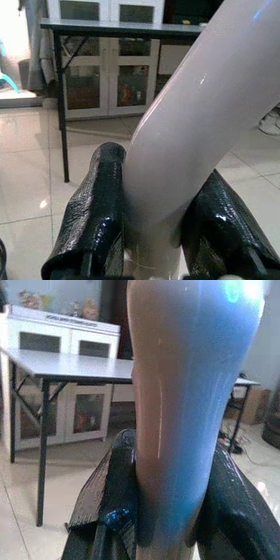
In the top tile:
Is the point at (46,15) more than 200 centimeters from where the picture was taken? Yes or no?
No.

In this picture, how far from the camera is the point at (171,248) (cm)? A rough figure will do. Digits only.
7

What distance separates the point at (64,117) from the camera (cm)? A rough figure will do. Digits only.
90

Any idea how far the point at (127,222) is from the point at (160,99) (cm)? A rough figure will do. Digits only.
4

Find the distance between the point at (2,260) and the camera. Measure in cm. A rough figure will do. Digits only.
50

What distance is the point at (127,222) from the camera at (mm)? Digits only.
68

